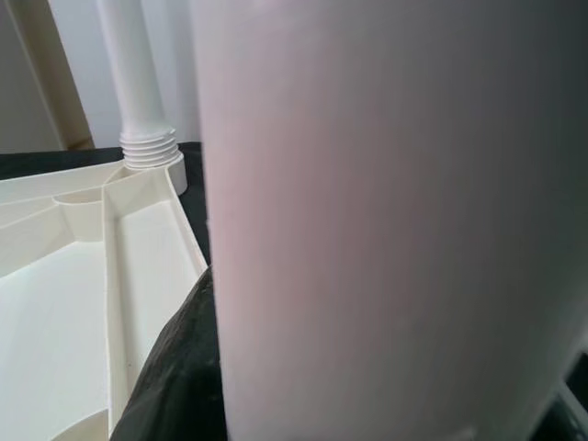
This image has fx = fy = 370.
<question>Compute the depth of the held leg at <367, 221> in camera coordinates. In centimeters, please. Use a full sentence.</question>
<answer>Seen from the camera, the held leg at <367, 221> lies at a depth of 5.8 cm.</answer>
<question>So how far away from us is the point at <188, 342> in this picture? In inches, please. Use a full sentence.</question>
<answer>The camera sees the point at <188, 342> at a depth of 2.6 in.</answer>
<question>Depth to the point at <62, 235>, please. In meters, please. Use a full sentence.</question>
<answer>From the lens, the point at <62, 235> is about 0.316 m away.</answer>
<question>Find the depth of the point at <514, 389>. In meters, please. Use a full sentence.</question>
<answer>The distance from the camera to the point at <514, 389> is 0.065 m.</answer>
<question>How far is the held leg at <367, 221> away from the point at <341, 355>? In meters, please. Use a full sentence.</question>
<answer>The held leg at <367, 221> and the point at <341, 355> sit about 0.024 m from each other.</answer>
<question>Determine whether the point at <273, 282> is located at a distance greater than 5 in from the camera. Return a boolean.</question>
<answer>False</answer>
